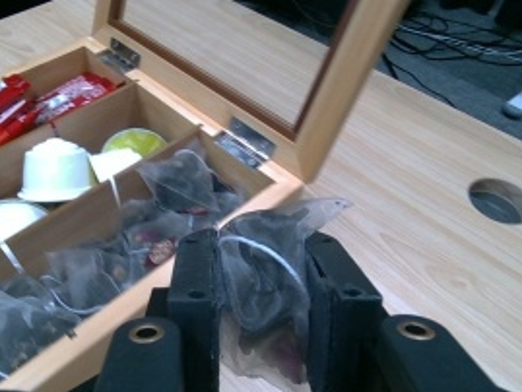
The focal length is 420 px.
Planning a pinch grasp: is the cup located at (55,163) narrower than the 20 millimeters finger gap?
no
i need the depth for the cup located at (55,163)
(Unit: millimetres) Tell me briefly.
Estimated at 256 millimeters.
